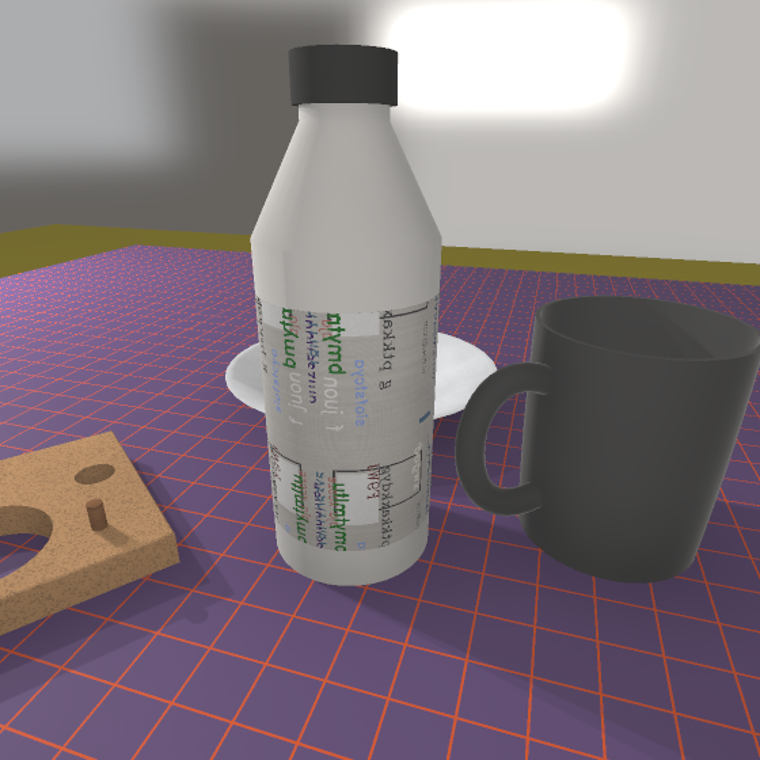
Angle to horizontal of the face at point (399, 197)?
Roughly 63°

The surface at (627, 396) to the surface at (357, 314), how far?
Roughly 0.08 m

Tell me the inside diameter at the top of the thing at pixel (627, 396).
Roughly 0.07 m

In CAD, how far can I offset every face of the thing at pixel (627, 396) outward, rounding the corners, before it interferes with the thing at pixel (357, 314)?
Roughly 0.01 m

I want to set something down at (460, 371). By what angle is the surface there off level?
Roughly 32°

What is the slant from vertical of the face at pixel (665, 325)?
Roughly 0°

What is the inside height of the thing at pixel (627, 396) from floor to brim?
Roughly 0.08 m

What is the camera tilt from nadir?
Roughly 67°

